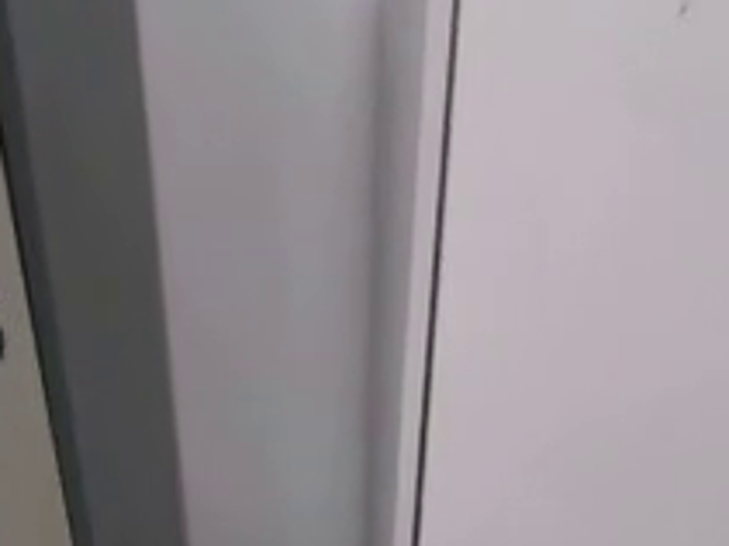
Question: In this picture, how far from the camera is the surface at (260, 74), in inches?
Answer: 27.5 inches

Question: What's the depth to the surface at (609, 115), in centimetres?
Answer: 43.4 centimetres

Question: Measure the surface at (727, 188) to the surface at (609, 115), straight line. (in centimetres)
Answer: 6.0 centimetres

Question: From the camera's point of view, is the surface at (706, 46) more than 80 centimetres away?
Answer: no

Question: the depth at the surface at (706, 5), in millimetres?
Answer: 413 millimetres

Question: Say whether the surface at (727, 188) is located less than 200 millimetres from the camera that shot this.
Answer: no

